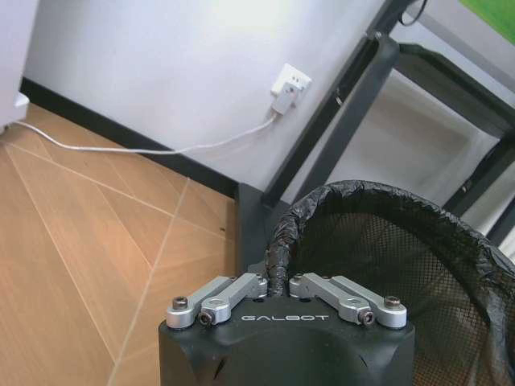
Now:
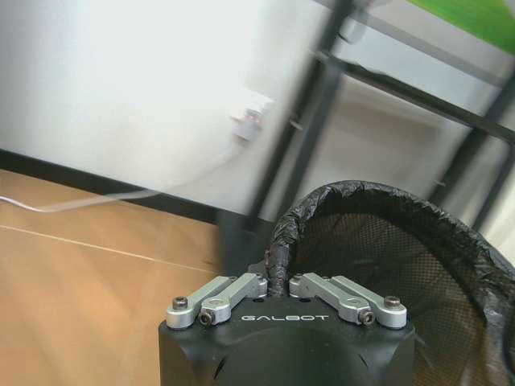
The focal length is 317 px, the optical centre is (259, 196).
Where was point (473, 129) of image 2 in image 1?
[500, 140]
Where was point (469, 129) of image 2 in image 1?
[499, 140]
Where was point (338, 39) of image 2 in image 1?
[396, 22]
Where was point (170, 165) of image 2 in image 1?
[199, 128]
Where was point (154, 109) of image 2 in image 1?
[196, 69]
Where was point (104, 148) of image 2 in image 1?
[137, 99]
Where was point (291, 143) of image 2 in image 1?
[328, 121]
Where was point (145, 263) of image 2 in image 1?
[163, 216]
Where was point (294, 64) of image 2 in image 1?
[341, 48]
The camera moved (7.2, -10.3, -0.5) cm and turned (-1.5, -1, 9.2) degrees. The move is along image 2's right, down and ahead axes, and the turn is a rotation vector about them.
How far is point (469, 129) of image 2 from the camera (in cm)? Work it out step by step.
Match in image 1: (499, 140)
Lens distortion: small
With the camera's turn undone = (499, 140) rotated by (1.5, 1, -9.2) degrees = (496, 92)
Shift in y = 92 - 129 = -37 px
Pixels from centre = 92 - 196 = -104 px
Depth = (focal length × move down - pixels from centre × move ahead) / shift = (317 × (-10.3) - (-104) × (-0.5)) / (-37) = (-3265.1 - 52) / (-37) = -3317.1 / (-37) = 89.7 cm
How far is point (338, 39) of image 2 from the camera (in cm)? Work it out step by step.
Match in image 1: (396, 22)
Lens distortion: small
With the camera's turn undone = (396, 22) rotated by (1.5, 1, -9.2) degrees = (374, -11)
Shift in y = -11 - 39 = -50 px
Pixels from centre = -11 - 196 = -207 px
Depth = (focal length × move down - pixels from centre × move ahead) / shift = (317 × (-10.3) - (-207) × (-0.5)) / (-50) = (-3265.1 - 103.5) / (-50) = -3368.6 / (-50) = 67.4 cm
